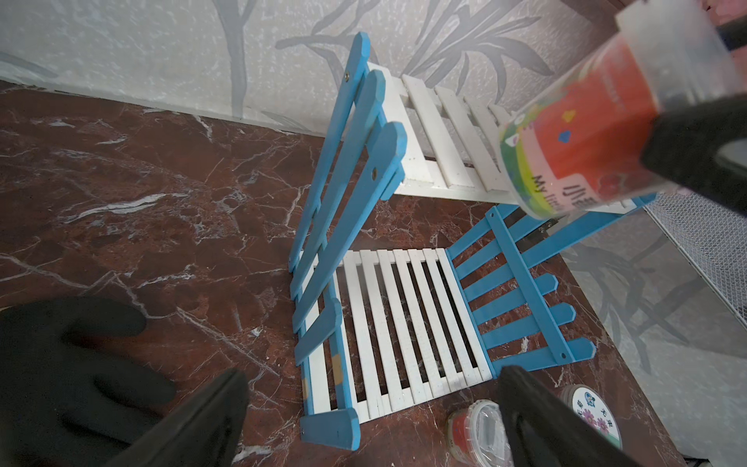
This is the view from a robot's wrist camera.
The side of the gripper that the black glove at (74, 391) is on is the left.
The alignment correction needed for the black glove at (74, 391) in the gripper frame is 25.2 cm left and 12.5 cm down.
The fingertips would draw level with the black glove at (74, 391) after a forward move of 7.9 cm.
